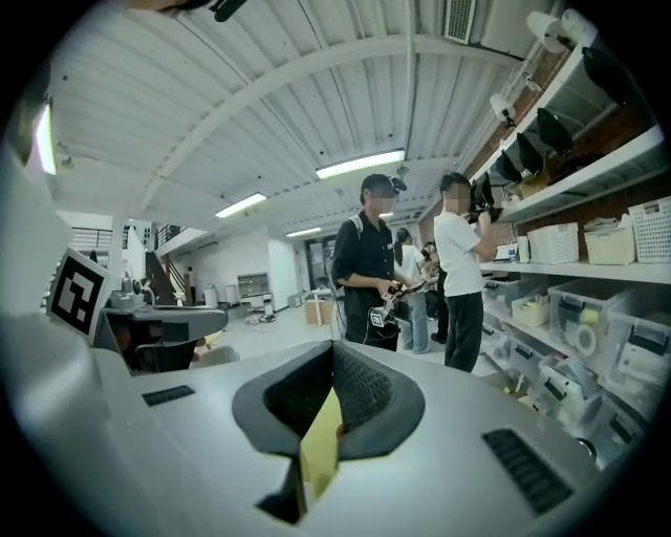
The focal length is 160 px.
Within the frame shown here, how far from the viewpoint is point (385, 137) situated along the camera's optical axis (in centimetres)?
179.0

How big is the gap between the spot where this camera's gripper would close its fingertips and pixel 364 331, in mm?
872

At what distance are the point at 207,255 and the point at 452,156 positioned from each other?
7.383m

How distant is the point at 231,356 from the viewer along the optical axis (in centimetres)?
82.6

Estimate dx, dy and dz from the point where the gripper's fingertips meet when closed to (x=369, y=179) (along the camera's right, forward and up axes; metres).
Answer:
(0.209, 0.757, 0.562)

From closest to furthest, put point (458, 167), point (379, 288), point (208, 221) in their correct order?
point (379, 288) → point (458, 167) → point (208, 221)

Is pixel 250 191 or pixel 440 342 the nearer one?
pixel 440 342

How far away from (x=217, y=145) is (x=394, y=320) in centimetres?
261.3

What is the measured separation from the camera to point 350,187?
3172 millimetres

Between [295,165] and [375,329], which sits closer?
[375,329]

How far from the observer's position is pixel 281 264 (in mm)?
5024

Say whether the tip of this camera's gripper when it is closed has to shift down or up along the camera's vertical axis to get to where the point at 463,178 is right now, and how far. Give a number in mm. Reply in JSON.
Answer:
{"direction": "up", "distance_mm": 652}

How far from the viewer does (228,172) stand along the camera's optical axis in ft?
6.635

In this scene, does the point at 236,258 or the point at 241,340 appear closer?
the point at 241,340

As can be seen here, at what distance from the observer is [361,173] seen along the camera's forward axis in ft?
8.769

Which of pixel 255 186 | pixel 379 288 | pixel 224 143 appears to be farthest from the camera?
pixel 255 186

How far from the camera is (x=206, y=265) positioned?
15.744 feet

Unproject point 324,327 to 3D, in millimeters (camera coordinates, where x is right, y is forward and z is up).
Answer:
(-215, 3001, -1221)

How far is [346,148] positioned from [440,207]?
278.6 centimetres

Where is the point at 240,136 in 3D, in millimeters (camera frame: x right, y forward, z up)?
(-1152, 1442, 1569)

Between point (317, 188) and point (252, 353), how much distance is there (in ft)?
10.403

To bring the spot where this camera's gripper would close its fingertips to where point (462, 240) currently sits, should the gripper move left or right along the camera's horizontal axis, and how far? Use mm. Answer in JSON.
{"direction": "right", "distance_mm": 814}

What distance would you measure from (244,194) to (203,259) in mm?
3791

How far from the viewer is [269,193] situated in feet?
9.714

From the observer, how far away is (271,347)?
7.491 ft

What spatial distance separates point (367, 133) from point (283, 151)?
45.92 inches

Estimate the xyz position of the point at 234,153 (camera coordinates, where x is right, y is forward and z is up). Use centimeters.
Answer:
(-137.8, 168.3, 153.2)
